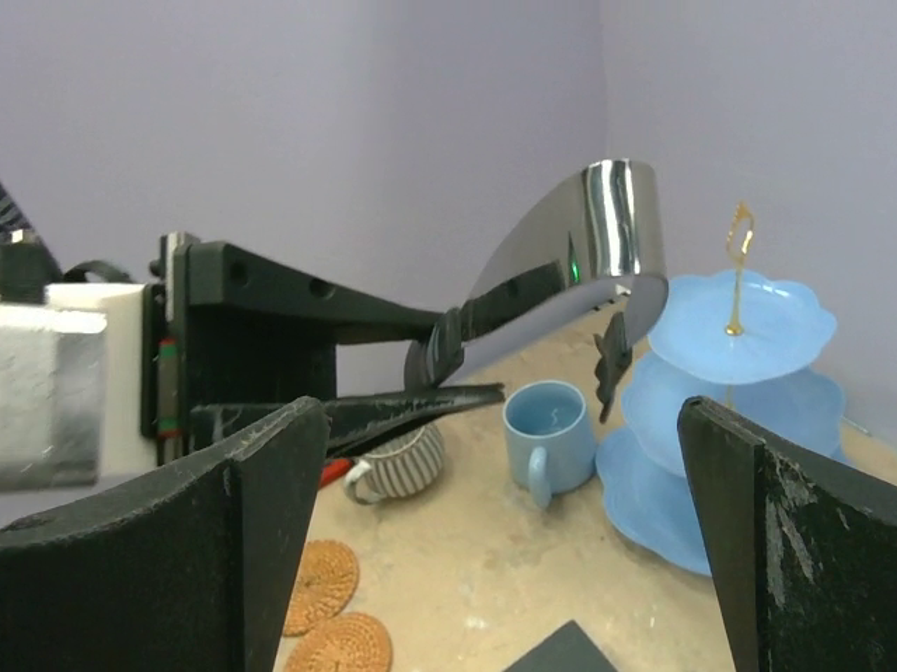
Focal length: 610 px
### Estimate how far from the lens the striped mug located at 400,468 is.
A: 242cm B: 66cm C: 464cm D: 126cm
B

### The light-blue mug located at 544,412: how wide?
A: 9cm B: 5cm C: 16cm D: 28cm
A

### If you stretched a string from the striped mug located at 400,468 straight to the light-blue mug located at 544,412, how long would it be?
A: 11cm B: 17cm C: 7cm D: 4cm
B

